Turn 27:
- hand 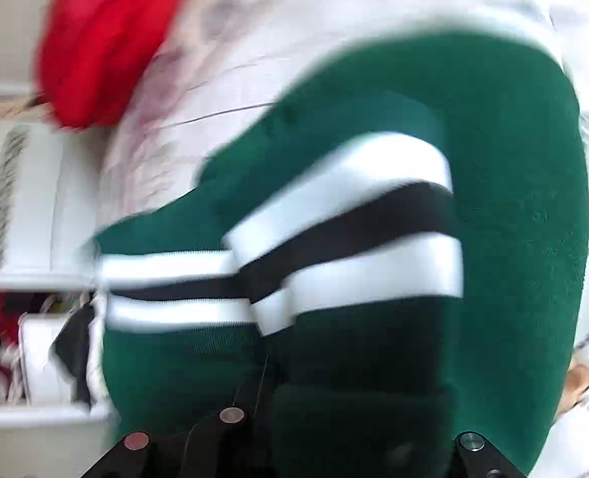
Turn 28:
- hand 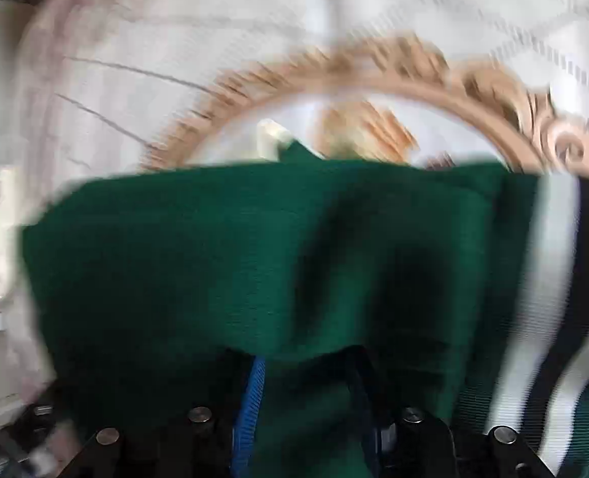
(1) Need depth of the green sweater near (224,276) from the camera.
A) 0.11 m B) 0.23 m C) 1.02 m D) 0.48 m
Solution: A) 0.11 m
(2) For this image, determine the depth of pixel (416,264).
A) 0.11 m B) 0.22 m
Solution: A) 0.11 m
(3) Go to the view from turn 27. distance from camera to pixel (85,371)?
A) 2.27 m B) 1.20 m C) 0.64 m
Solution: C) 0.64 m
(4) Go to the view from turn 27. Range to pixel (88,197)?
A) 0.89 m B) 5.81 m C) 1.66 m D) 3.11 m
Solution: C) 1.66 m
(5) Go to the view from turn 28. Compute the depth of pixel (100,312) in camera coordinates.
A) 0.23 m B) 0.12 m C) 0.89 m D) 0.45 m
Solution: B) 0.12 m
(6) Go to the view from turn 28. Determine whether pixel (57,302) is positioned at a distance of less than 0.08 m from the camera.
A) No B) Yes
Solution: A) No
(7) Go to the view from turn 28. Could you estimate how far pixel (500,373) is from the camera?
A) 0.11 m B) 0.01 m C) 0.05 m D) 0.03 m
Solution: A) 0.11 m
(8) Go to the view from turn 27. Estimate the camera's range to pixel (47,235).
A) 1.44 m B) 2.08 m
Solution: A) 1.44 m
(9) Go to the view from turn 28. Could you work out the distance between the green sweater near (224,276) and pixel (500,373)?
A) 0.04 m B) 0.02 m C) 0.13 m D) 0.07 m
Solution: C) 0.13 m
